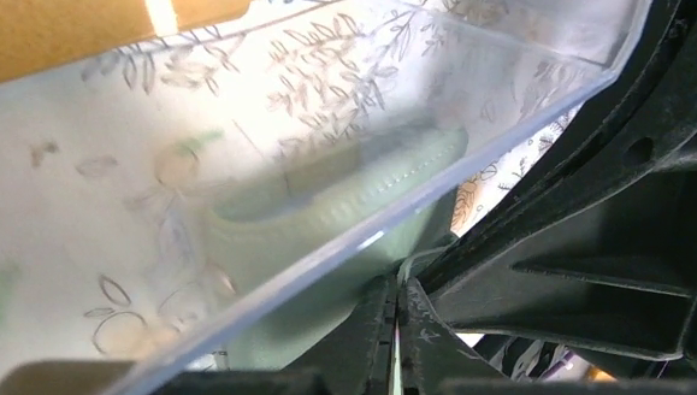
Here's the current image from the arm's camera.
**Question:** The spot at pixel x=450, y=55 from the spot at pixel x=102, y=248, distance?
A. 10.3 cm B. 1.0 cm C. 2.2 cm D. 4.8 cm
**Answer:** A.

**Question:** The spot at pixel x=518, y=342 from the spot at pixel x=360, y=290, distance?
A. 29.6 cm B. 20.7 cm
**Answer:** B.

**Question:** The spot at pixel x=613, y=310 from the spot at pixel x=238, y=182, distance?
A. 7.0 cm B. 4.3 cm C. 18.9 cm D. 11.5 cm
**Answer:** D.

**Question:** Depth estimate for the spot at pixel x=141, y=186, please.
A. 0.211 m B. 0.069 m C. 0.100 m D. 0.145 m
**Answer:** C.

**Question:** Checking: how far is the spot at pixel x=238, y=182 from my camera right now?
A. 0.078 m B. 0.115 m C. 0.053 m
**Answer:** B.

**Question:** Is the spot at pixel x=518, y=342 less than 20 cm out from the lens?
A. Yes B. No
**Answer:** B.

